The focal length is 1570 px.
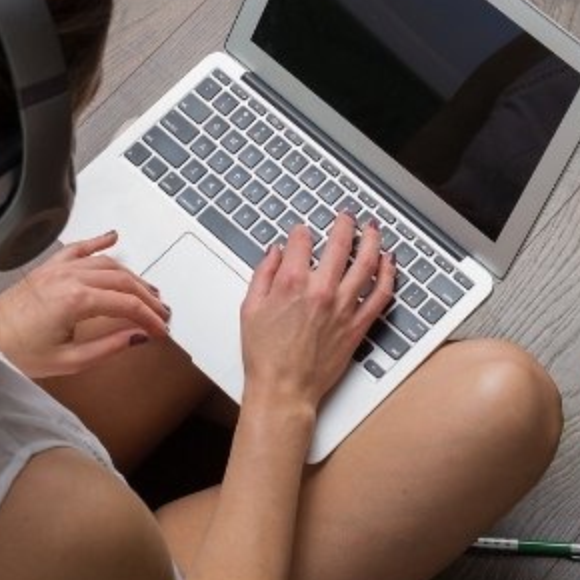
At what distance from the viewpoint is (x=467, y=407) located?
1.20 meters

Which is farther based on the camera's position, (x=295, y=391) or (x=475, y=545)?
(x=475, y=545)

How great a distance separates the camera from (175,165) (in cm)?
133

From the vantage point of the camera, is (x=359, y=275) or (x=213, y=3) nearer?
(x=359, y=275)

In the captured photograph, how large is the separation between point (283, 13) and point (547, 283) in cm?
41

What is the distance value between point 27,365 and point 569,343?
56 cm

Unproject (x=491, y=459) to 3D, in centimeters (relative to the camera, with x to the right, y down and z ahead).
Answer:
(15, 13, 120)

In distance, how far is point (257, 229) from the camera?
1300 mm

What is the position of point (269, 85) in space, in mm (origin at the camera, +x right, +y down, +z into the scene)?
(-18, -174, 1341)

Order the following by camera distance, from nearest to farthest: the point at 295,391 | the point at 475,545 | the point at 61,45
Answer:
the point at 61,45 < the point at 295,391 < the point at 475,545

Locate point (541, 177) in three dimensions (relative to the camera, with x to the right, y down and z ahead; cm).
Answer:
(20, -9, 122)

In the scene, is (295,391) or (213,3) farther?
(213,3)

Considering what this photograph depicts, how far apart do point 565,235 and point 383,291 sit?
37 centimetres

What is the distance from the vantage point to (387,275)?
1.25m

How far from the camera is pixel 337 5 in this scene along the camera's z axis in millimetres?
1275

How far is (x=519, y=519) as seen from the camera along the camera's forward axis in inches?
57.9

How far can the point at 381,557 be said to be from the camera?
1.20m

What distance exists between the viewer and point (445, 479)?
47.1 inches

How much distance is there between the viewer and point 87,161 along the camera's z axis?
1607 millimetres

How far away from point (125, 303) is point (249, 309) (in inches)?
3.8

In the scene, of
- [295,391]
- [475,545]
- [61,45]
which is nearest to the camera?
[61,45]

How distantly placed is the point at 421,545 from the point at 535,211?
10.9 inches

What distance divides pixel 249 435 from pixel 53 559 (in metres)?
0.33
